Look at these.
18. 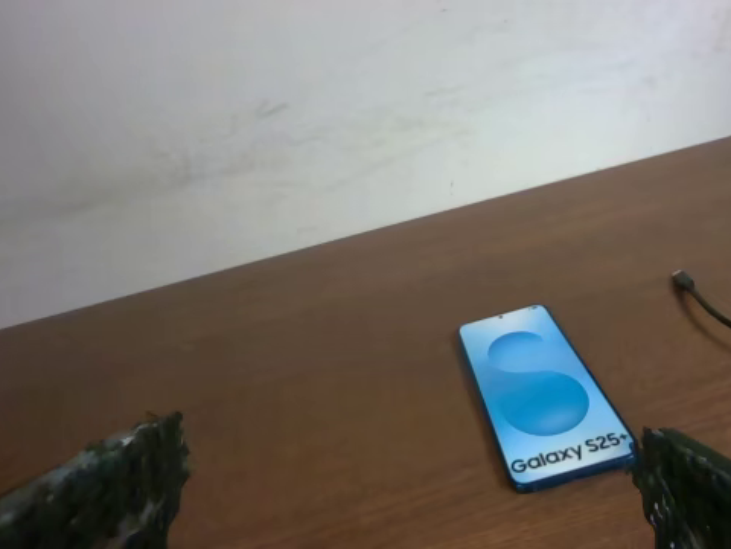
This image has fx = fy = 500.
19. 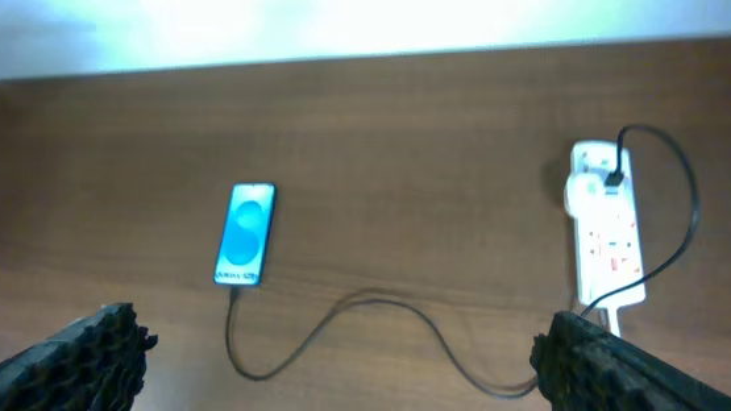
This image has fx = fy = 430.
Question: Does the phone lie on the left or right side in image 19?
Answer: Left.

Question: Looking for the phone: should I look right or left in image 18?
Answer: Right.

